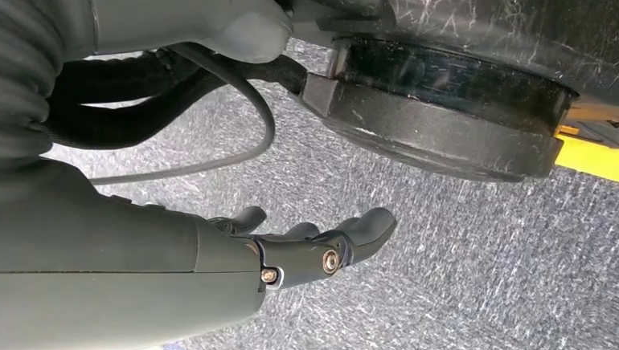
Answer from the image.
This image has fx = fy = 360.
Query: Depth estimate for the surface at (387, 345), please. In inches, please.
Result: 25.8 in
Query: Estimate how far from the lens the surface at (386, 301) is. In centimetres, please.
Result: 65.4 cm
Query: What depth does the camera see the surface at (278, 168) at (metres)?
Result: 0.763 m
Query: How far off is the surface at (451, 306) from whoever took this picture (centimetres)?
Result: 58.9 cm
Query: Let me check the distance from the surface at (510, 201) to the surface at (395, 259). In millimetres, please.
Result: 210 mm
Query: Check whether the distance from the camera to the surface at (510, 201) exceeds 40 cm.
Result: yes
